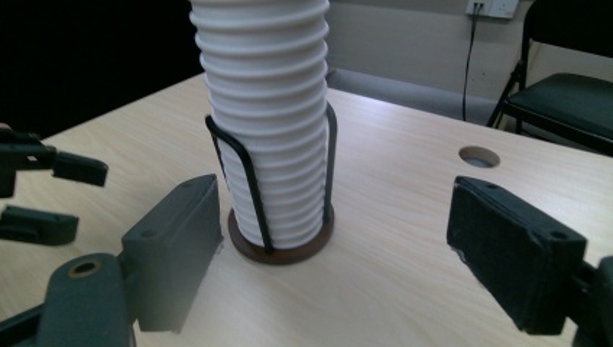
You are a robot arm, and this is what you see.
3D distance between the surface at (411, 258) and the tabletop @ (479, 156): 8.6 inches
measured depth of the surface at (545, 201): 13.2 inches
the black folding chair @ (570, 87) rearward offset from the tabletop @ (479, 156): 25.0 inches
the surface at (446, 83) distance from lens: 60.2 inches
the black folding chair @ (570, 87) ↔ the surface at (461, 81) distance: 18.8 inches
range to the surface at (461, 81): 58.5 inches
